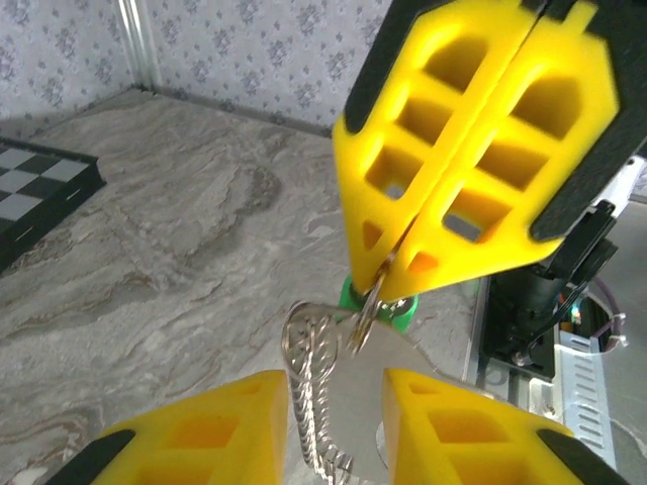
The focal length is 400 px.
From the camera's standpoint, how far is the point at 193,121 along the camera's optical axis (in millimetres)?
703

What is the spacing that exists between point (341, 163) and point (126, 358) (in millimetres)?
359

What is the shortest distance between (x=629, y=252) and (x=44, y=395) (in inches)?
26.94

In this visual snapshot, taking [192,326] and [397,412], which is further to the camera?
[192,326]

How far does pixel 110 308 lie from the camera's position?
402 millimetres

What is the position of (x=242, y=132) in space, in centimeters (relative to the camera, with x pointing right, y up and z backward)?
(-15.0, 19.2, -68.8)

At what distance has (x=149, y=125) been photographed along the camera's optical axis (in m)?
0.68

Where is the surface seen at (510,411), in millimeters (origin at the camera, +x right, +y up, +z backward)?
(32, -30, -69)

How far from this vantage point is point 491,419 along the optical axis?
0.223 ft

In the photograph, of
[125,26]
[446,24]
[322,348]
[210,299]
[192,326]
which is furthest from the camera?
[125,26]

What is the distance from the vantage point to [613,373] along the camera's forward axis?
389mm

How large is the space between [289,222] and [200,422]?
454 millimetres

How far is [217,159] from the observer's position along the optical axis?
0.62 meters

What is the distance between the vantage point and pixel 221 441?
73 millimetres

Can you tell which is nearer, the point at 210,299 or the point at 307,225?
the point at 210,299

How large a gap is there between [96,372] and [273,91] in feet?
1.95

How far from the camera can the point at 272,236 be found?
0.50 metres

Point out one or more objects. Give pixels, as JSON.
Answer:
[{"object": "ring", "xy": [355, 333]}, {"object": "flat grey key", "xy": [366, 406]}, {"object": "chain", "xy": [308, 374]}, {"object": "green tag", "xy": [399, 315]}]
